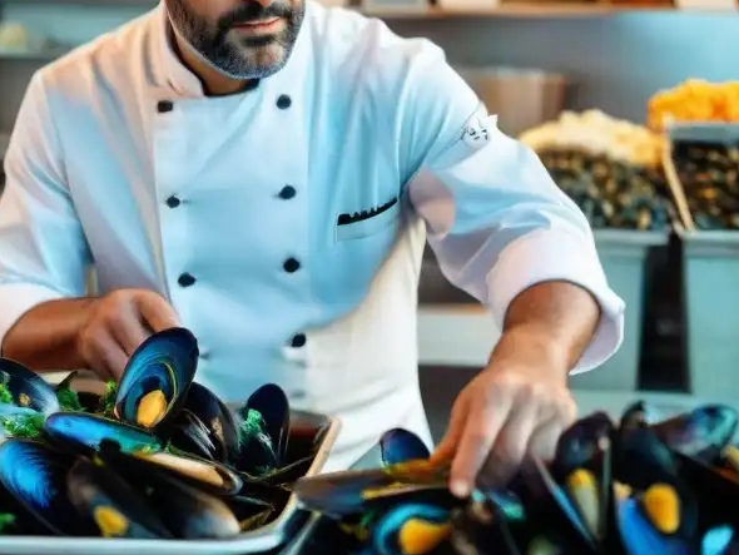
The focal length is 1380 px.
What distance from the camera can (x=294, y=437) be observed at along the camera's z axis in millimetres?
1572

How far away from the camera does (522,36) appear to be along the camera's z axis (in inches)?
205

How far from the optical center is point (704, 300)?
358 cm

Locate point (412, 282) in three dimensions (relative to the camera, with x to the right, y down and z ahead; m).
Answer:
(0.08, 0.01, 2.43)

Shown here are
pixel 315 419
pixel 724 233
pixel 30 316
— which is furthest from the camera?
pixel 724 233

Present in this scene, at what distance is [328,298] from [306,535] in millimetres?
1084

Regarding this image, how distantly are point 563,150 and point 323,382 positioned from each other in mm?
1905

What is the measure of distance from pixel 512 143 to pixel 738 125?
1.90m

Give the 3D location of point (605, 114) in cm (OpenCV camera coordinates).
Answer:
(89, -61, 524)

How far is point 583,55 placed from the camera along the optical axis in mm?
5197

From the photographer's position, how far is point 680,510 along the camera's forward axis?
1132 mm

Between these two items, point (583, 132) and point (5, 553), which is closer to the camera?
point (5, 553)

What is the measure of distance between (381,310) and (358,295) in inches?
2.2

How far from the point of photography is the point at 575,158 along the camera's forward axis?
3.91 m

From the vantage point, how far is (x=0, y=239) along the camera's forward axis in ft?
7.49

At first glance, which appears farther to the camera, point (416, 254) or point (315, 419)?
point (416, 254)

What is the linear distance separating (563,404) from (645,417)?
15cm

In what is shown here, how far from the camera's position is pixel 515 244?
6.47ft

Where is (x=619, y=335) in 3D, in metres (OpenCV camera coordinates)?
(0.34, 0.08, 1.89)

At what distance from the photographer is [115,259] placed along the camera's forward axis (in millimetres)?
2353

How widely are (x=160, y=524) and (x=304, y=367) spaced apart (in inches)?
41.3

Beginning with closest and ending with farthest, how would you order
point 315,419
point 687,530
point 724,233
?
point 687,530 < point 315,419 < point 724,233

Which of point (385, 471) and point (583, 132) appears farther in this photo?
point (583, 132)
